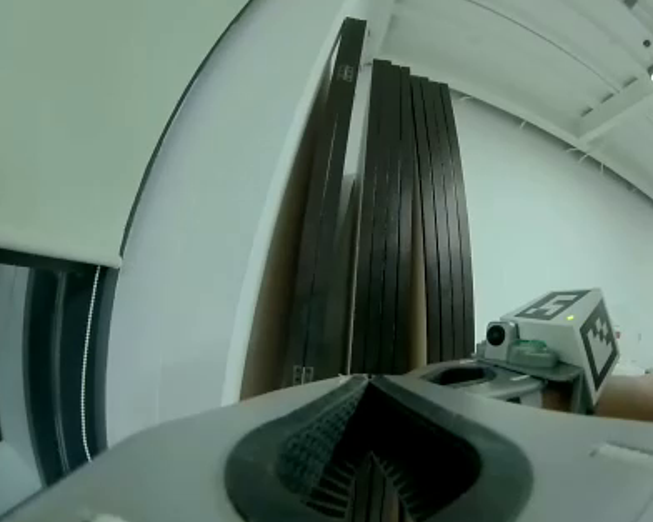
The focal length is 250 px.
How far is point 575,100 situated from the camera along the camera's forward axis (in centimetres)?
119.6

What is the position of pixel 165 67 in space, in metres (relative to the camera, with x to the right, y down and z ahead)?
(-0.328, -0.373, 0.387)

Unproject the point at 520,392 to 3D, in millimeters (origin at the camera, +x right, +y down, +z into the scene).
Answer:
(113, 81, 114)

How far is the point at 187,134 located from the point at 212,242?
0.741 feet

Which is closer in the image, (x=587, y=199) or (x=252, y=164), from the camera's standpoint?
(x=252, y=164)

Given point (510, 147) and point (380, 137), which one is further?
point (510, 147)

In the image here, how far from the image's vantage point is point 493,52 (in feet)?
3.920

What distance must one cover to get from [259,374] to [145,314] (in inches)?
8.92

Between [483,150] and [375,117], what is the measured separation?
4.778 ft

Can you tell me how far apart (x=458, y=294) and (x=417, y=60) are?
1.895 meters

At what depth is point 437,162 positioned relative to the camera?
59.6cm

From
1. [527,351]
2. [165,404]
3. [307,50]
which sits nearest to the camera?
[527,351]

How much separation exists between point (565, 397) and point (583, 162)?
2.810 metres

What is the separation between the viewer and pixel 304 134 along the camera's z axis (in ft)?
1.554

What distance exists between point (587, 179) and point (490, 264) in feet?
4.882

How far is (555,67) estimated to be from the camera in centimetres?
105.2

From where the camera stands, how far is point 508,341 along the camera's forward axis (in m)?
0.164

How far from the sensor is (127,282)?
1.311 feet

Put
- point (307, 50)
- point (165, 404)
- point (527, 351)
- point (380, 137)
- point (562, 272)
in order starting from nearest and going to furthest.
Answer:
point (527, 351) < point (165, 404) < point (307, 50) < point (380, 137) < point (562, 272)

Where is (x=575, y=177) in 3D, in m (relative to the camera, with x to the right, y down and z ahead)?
(2.154, -0.744, 1.509)

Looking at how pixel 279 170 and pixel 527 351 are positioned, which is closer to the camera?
pixel 527 351

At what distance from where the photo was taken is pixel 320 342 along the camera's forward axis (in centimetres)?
43.9

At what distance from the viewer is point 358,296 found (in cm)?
55.2
